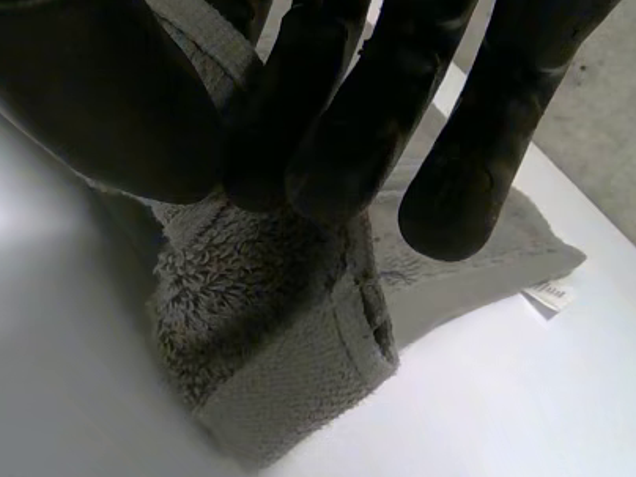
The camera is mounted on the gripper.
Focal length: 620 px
Estimate depth: the spot at pixel column 21, row 195.
6.8 inches
From the camera, how far is the spot at pixel column 27, row 178?
7.0 inches
distance from the spot at pixel column 545, row 443 to the spot at pixel column 95, row 265?
7.6 inches
Looking at this photo, what's the depth of the spot at pixel column 545, row 443?
10.1 inches
